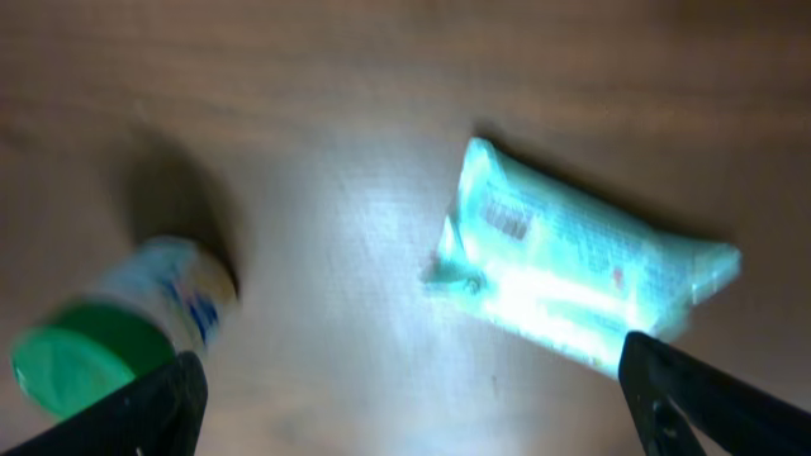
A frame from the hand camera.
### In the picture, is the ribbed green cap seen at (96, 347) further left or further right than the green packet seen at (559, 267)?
left

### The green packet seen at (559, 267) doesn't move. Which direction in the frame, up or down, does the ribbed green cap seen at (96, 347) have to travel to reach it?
up

